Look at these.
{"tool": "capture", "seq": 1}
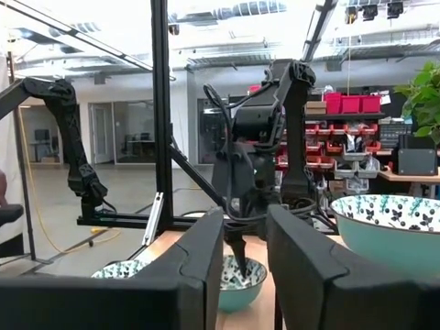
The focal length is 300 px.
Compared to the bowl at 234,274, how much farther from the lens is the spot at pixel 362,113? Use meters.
1.94

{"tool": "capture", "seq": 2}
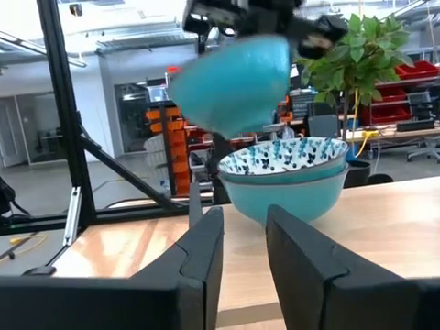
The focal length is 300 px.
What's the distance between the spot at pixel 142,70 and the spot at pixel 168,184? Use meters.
2.87

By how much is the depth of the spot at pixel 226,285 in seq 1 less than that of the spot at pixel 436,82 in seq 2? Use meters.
3.21

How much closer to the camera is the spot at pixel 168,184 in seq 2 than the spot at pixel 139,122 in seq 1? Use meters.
2.22

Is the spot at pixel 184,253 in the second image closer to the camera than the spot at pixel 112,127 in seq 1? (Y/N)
Y

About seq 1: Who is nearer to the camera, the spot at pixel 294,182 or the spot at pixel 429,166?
spot at pixel 294,182

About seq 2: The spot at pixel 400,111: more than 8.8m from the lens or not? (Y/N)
N

